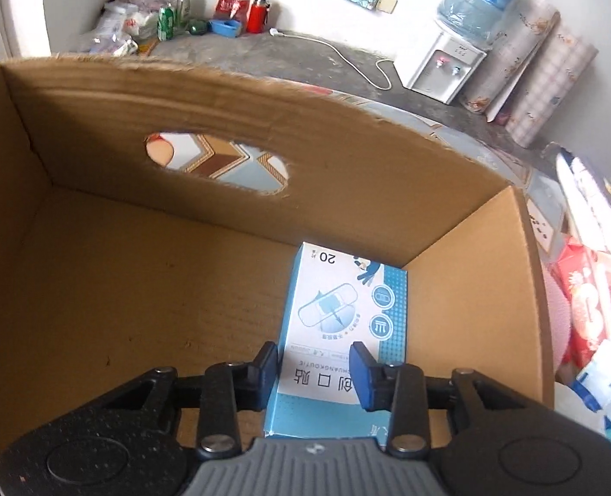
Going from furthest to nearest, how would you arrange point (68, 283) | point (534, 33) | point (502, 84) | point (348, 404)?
point (502, 84) → point (534, 33) → point (68, 283) → point (348, 404)

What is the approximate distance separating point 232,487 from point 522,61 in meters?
1.841

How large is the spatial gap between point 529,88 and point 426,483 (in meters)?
1.902

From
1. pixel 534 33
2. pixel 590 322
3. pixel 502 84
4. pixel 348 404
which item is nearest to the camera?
pixel 348 404

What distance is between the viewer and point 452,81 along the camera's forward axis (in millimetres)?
1276

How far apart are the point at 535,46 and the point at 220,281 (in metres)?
1.779

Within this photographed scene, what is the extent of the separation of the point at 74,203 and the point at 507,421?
25.4cm

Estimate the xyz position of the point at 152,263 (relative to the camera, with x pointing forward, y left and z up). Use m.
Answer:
(0.186, 0.094, -0.008)

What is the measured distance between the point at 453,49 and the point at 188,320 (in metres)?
1.508

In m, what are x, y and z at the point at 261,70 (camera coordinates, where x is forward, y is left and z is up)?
(1.132, 0.174, 0.695)

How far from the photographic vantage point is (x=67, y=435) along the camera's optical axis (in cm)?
4.9

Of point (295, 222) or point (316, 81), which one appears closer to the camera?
point (295, 222)

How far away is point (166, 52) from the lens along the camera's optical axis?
3.541ft

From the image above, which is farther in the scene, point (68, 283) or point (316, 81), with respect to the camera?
point (316, 81)

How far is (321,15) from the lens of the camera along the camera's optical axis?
1284 mm

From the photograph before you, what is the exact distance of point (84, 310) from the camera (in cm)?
16.0

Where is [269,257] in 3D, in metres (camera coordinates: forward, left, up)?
(0.208, 0.023, -0.006)

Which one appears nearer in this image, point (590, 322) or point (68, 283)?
point (68, 283)

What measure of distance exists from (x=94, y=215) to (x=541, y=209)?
1.635 feet

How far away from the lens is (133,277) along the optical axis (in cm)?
17.8

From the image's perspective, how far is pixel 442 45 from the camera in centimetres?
113.0

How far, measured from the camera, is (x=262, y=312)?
0.191 metres

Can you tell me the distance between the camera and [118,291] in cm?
17.2
